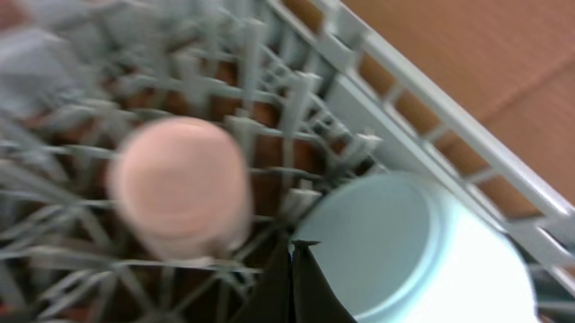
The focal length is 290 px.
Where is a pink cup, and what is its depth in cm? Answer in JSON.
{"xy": [178, 184], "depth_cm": 13.5}
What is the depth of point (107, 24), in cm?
24.3
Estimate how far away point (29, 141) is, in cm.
22.1
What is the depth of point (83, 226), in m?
0.20
